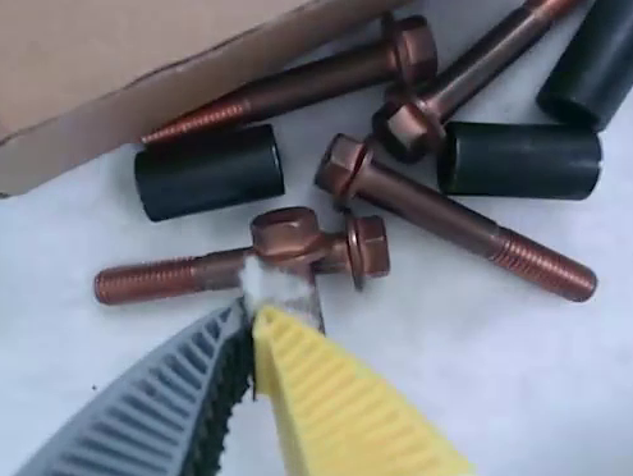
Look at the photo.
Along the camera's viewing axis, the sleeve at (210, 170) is 14.4 centimeters out.
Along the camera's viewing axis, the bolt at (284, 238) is 14.3 centimeters out.
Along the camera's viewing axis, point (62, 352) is 16.1 centimeters out.
